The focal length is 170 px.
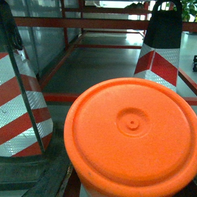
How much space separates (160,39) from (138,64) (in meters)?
0.138

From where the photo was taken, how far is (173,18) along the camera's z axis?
527 mm

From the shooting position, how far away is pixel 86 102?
6.7cm

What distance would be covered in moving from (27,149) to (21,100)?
0.703 feet

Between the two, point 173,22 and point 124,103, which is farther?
point 173,22

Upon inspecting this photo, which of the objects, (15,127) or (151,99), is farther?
(15,127)

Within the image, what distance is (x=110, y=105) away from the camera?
6.5cm

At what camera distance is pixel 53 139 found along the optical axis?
80.2cm

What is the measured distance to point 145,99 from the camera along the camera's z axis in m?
0.065

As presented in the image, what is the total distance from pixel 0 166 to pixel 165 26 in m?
0.804

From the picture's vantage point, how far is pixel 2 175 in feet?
2.125

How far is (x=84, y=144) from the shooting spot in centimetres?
6.1

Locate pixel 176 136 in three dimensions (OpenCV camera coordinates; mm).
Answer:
(30, 14, 61)

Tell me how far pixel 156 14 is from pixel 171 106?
0.587 metres

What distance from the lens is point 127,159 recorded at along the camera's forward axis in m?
0.059

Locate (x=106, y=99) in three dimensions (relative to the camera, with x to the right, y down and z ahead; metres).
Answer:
(0.003, 0.000, 0.066)
